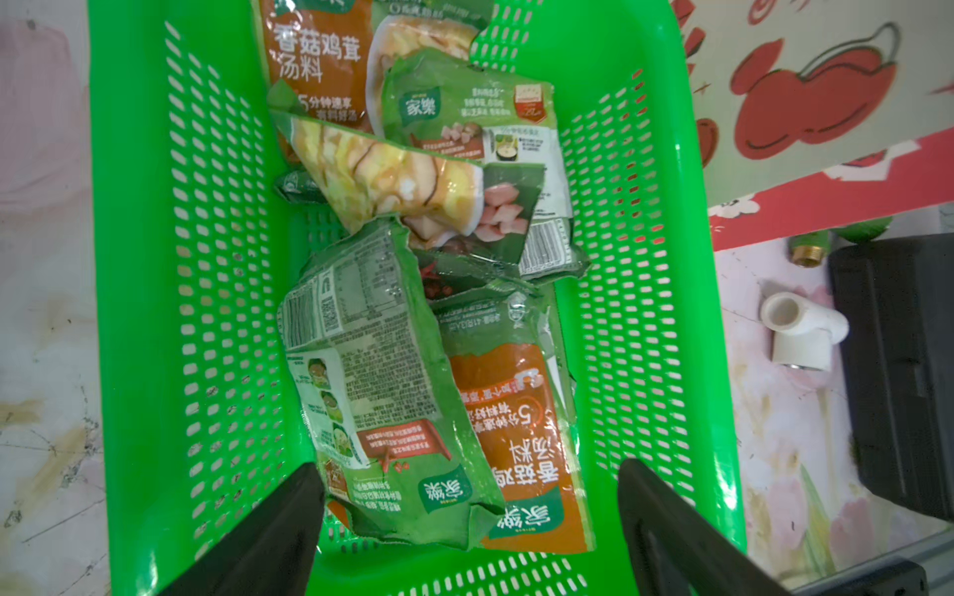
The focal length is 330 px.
**Looking through the wrist camera, do I go up or down to face the green perforated basket at pixel (134, 257) head-on? Reply in plain English.**
Judging by the wrist camera, the tool tip reaches alignment with the green perforated basket at pixel (134, 257) by moving up.

**fingertips to the green perforated basket at pixel (134, 257), forward component along the approach axis only? Reply in plain English.**
Only counting the approach direction, the green perforated basket at pixel (134, 257) is forward of the fingertip plane by 4.7 centimetres.

**Align with the green perforated basket at pixel (134, 257): left or right? Reply in plain English.**
In this image, the green perforated basket at pixel (134, 257) sits on the gripper's left.

